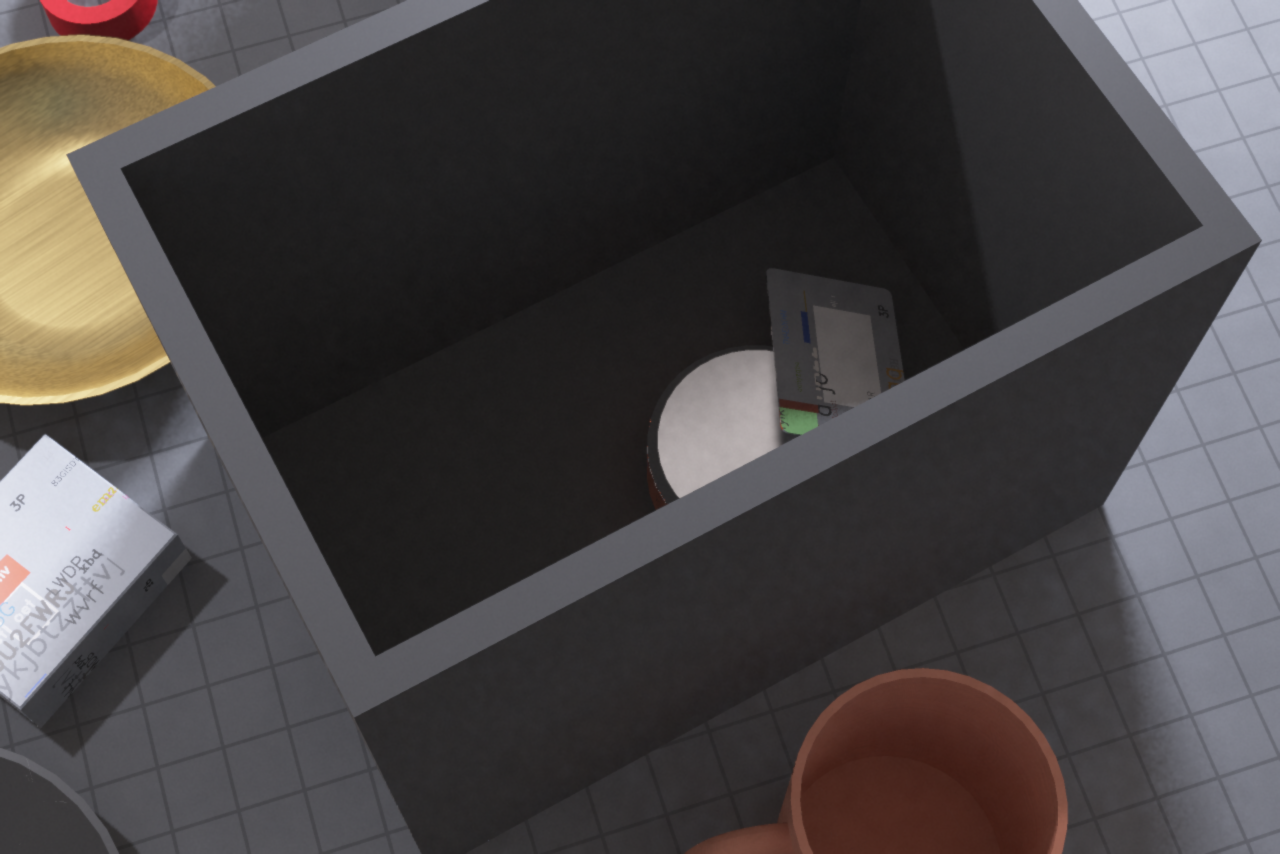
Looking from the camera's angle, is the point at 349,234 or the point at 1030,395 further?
the point at 349,234

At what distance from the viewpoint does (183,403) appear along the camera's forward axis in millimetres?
815

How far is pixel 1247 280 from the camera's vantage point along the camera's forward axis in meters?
0.838

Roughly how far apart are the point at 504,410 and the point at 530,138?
0.450 ft

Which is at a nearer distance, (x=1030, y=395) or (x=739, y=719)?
(x=1030, y=395)

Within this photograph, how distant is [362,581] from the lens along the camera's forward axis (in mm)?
782

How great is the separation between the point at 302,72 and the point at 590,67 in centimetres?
11.6

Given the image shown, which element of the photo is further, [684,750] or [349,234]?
[684,750]

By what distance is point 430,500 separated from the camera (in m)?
0.796

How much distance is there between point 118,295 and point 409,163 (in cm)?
20.1

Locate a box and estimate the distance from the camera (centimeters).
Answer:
[71, 575], 75.6 centimeters

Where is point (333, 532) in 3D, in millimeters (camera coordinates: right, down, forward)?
(-121, 42, 790)

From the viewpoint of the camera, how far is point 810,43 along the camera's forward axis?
0.761m

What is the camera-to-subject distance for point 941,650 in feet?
2.542

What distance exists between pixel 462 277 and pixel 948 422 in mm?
253

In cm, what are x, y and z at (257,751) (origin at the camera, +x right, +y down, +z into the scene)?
(-14.5, 12.3, 75.9)

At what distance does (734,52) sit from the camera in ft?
2.419

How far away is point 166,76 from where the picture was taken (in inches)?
33.12
